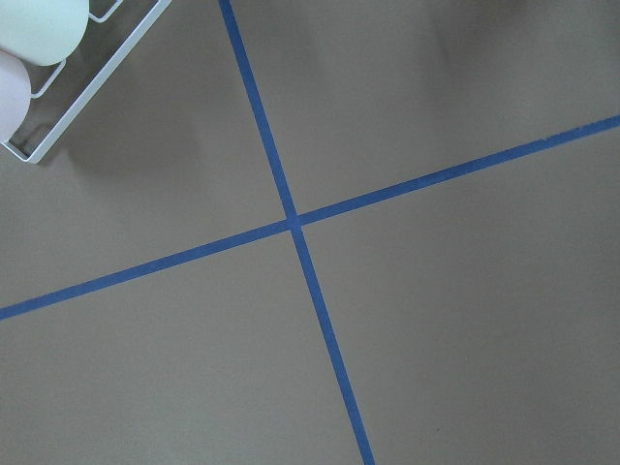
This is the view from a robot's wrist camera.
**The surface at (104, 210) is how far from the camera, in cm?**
40

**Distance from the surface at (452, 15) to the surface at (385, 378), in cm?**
33

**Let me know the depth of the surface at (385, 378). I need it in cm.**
40

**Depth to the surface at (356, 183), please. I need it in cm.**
40

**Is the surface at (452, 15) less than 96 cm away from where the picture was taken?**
yes

